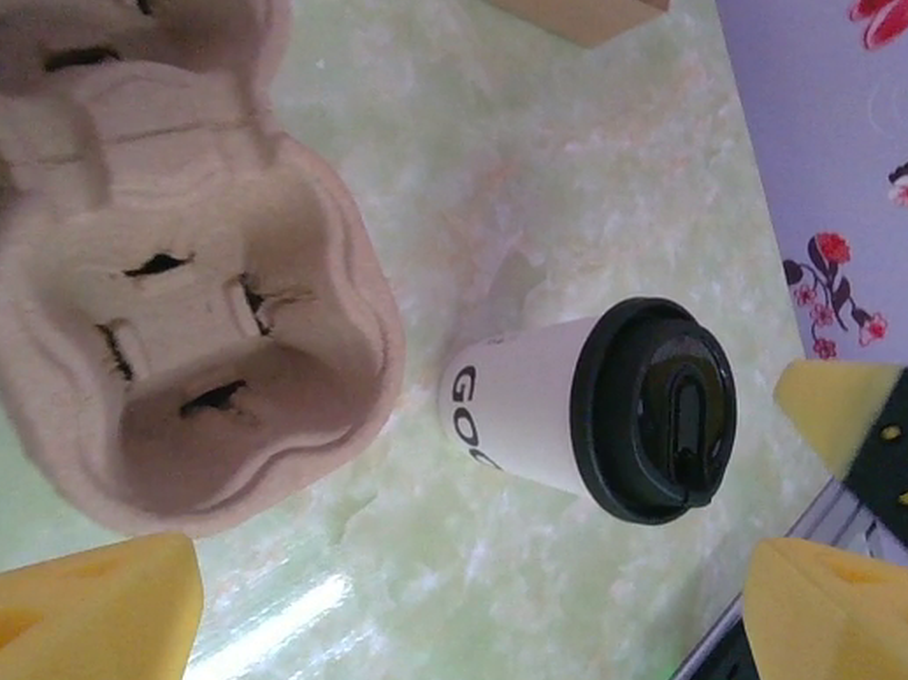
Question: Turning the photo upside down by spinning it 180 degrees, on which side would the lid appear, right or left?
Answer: left

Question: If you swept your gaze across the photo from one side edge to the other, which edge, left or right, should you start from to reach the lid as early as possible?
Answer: right

